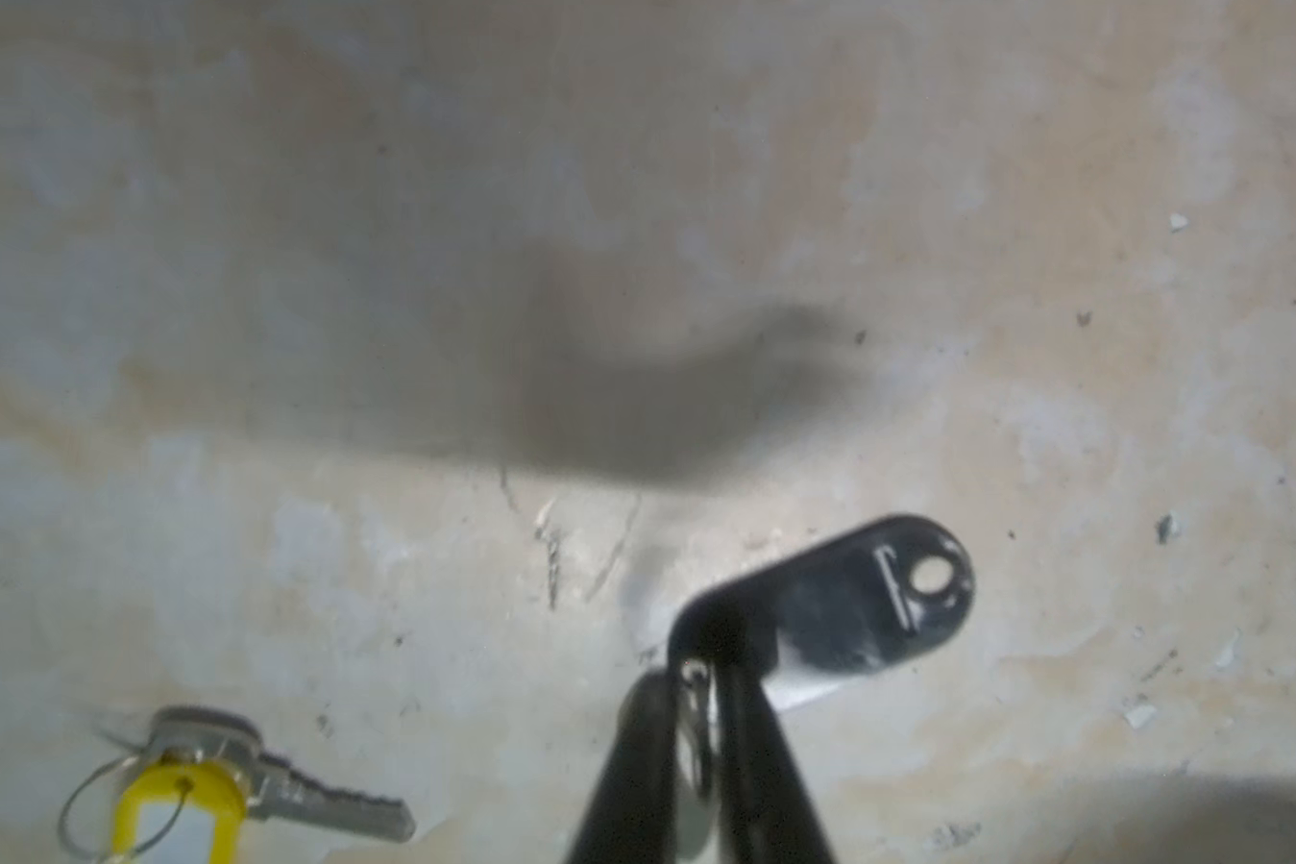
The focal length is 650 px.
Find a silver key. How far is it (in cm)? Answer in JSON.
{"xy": [190, 733], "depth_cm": 12.4}
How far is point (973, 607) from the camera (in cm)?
13.7
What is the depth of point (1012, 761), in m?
0.148
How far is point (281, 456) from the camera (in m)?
0.113
